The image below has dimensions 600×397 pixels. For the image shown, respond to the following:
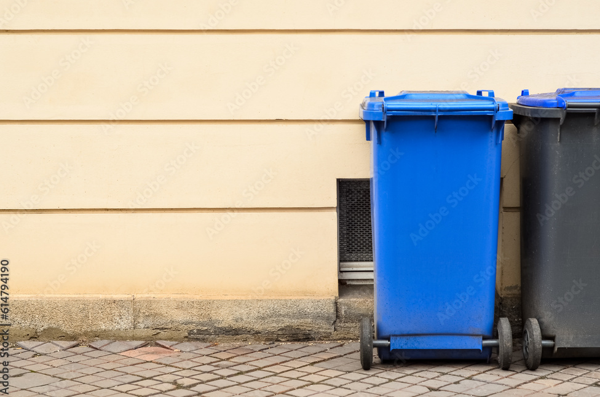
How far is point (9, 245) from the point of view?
467 centimetres

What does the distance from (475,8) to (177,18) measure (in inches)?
78.9

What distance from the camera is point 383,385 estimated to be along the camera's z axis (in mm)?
3760

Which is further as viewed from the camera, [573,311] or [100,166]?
[100,166]

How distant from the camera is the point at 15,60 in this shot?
15.0ft

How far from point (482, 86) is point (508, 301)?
58.9 inches

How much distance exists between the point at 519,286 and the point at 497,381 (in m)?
1.08

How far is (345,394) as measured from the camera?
363 centimetres

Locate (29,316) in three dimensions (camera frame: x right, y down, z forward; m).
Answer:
(-1.86, 0.81, 4.66)

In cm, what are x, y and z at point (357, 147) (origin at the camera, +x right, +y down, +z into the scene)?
(39, -35, 461)

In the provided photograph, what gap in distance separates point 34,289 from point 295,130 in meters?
2.12

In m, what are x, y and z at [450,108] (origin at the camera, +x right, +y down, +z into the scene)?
(0.84, -0.50, 3.79)

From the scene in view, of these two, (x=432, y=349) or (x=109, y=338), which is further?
(x=109, y=338)

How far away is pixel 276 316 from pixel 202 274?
0.59 meters

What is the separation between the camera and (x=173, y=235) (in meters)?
4.67

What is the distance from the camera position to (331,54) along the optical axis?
458 centimetres

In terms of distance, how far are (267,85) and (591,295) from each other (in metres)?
2.41

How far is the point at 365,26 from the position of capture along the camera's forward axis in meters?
4.56

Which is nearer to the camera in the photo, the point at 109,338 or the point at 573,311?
the point at 573,311

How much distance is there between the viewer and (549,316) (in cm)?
396

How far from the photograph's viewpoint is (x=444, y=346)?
3986mm
